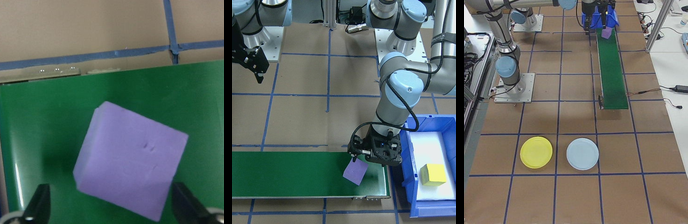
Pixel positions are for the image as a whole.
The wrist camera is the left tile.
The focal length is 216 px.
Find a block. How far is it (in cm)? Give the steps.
Pixel: (131, 166)
Endpoints: (112, 203), (146, 118)
Apparent size = sqrt((146 - 112)**2 + (203 - 118)**2) = 92 px
Real size ~ 6.1 cm
Distance = focal length * real size / apparent size = 216 * 6.1 / 92 = 14.3 cm
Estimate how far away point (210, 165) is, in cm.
20.3
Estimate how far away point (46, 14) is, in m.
0.265
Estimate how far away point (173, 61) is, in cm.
27.7
